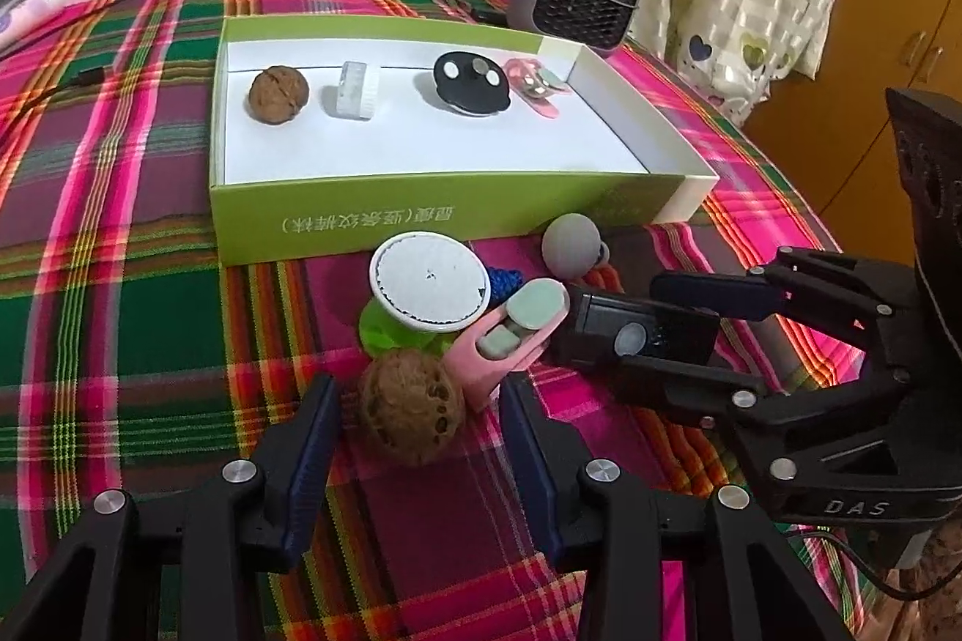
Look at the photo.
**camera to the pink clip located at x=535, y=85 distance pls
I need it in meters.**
0.261

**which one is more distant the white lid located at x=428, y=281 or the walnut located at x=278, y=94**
walnut

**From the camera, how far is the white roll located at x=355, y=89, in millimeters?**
196

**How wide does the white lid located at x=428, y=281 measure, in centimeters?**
3.4

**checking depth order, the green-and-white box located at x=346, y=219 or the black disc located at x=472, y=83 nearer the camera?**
green-and-white box

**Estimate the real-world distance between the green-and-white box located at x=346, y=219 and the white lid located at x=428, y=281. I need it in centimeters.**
3.9

